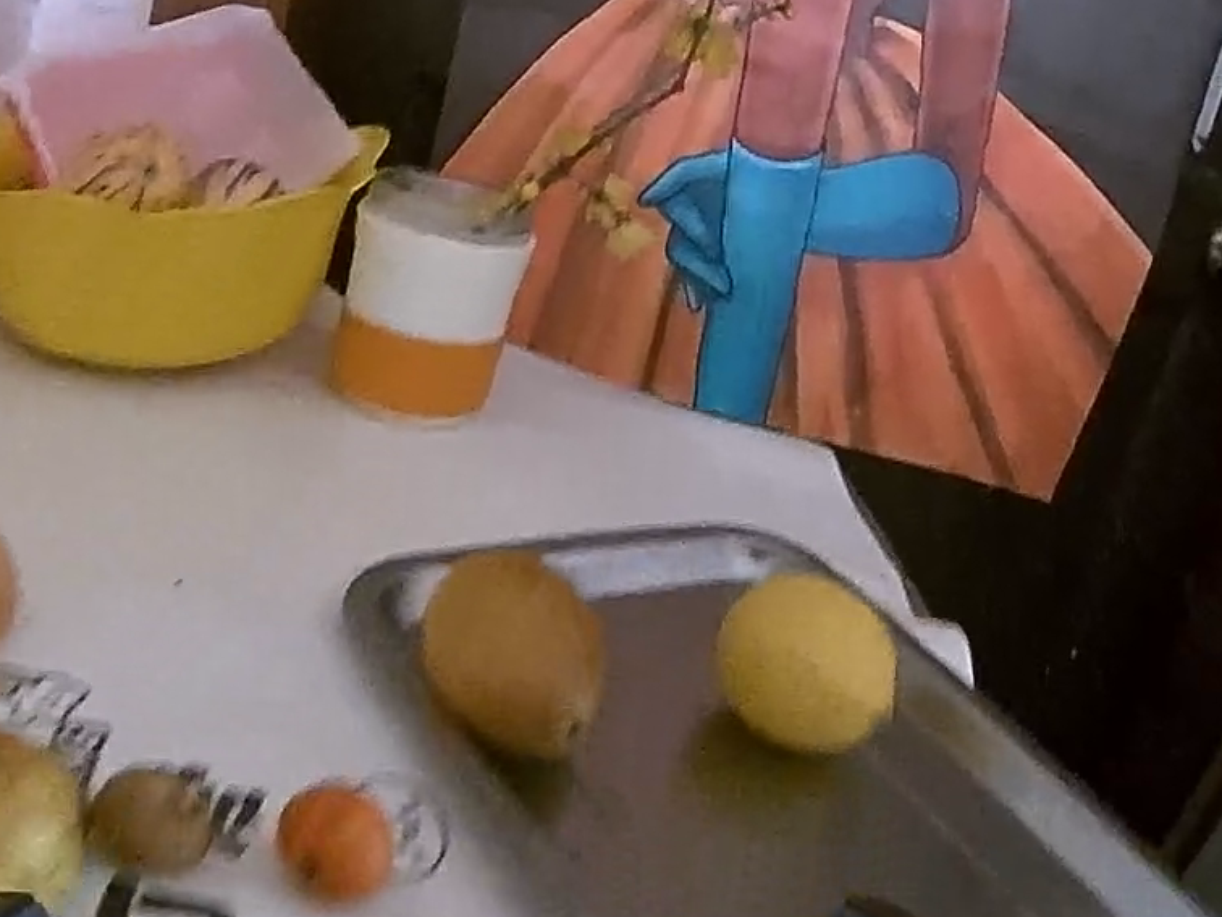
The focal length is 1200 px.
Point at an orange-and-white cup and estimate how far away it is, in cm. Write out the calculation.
Position in the image: (429, 317)
Endpoints: (407, 415), (454, 182)
Size in the image = √((454 - 407)² + (415 - 182)²) = 238 px
Real size ≈ 11.3 cm
Depth = focal length × real size / size in the image = 1200 × 11.3 / 238 = 57.0 cm
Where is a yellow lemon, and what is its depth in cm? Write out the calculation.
Position in the image: (804, 663)
Endpoints: (806, 571), (806, 756)
Size in the image = 756 - 571 = 185 px
Real size ≈ 6.0 cm
Depth = focal length × real size / size in the image = 1200 × 6.0 / 185 = 38.9 cm
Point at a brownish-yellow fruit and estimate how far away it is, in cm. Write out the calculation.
Position in the image: (511, 650)
Endpoints: (509, 550), (509, 759)
Size in the image = 759 - 550 = 209 px
Real size ≈ 6.3 cm
Depth = focal length × real size / size in the image = 1200 × 6.3 / 209 = 36.2 cm
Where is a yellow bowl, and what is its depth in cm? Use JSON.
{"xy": [147, 269], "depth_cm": 48.4}
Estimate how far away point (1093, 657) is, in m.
1.030
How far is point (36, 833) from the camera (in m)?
0.236
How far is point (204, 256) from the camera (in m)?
0.485
